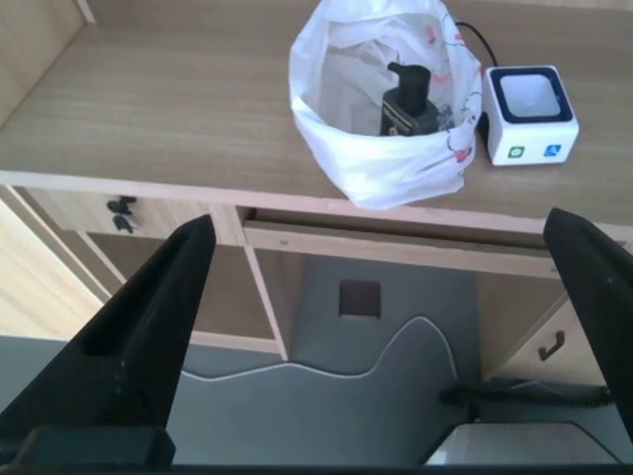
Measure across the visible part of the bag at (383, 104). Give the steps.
Actual size ≈ 20.5 cm
Opposite edges: (292, 104), (480, 104)
Size in pixels = 480 − 292 = 188 px
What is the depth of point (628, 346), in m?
0.092
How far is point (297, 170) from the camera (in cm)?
53.4
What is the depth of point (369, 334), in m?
1.161
